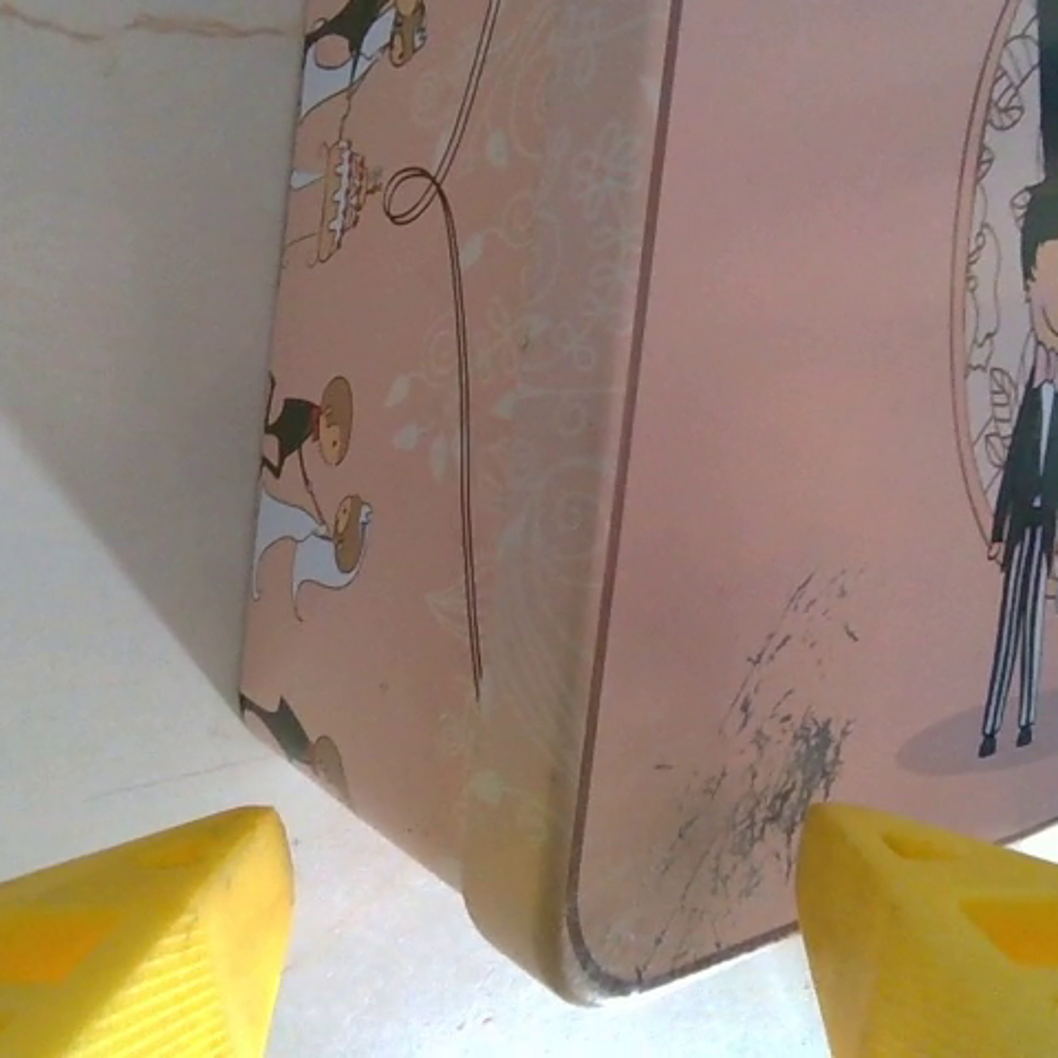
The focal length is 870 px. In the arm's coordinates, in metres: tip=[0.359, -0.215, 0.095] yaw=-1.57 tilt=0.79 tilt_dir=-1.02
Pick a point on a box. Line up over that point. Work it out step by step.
Box: pixel (750, 413)
Where the gripper would land: (544, 845)
Offset right in the picture ≈ 0.020 m
Offset up in the picture ≈ 0.046 m
Picture right, in the arm's axes = (cos(yaw), sin(yaw)) = (cos(-1.57), sin(-1.57)) = (0.001, -1.000)
Picture up, in the arm's axes = (-sin(yaw), cos(yaw)) = (1.000, 0.001)
Move = offset right × picture right + offset up × picture up = 0.020 × (0.001, -1.000) + 0.046 × (1.000, 0.001) = (0.046, -0.020) m
Target = tip + move = (0.359, -0.215) + (0.046, -0.020) = (0.405, -0.235) m
Distance to move = √(0.046² + (-0.020)²) = 0.050 m
Already lined up (within 0.02 m)? 0.050 ≥ 0.02, so no
